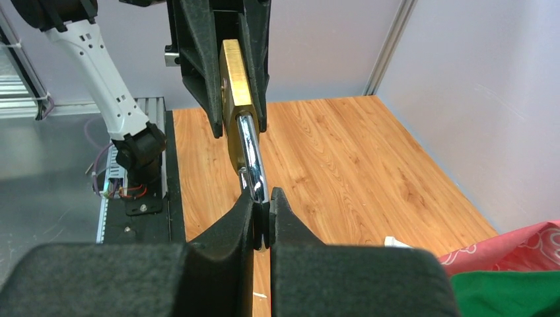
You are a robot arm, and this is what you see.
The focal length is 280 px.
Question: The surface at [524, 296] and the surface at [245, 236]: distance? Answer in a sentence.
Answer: Between the surface at [524, 296] and the surface at [245, 236], the distance is 0.273 m.

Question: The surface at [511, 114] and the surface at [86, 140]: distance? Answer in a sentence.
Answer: Between the surface at [511, 114] and the surface at [86, 140], the distance is 0.998 m.

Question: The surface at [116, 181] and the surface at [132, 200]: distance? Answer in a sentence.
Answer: Between the surface at [116, 181] and the surface at [132, 200], the distance is 0.071 m.

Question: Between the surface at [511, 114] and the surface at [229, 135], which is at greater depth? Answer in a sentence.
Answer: Comparing the surface at [229, 135] and the surface at [511, 114], the more distant object is the surface at [511, 114].

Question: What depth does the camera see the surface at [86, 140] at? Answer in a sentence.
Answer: Looking through the camera, the surface at [86, 140] is about 0.695 m away.

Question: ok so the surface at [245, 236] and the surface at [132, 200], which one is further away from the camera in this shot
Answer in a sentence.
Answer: Checking the surface at [245, 236] against the surface at [132, 200], the farther from the camera turns out to be the surface at [132, 200].

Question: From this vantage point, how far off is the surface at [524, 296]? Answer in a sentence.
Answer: From where the picture was taken, the surface at [524, 296] is about 0.231 m away.

